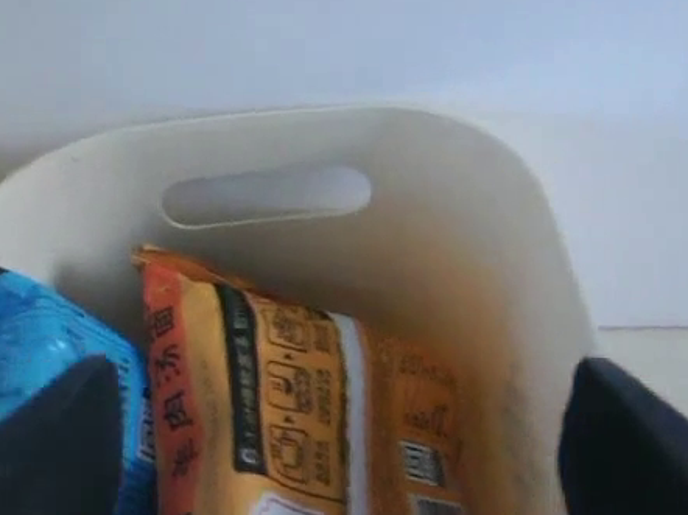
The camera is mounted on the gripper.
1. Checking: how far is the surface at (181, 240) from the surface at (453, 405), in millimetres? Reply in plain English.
distance from the surface at (181, 240) to the surface at (453, 405) is roughly 115 millimetres
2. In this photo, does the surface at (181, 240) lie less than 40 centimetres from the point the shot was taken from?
Yes.
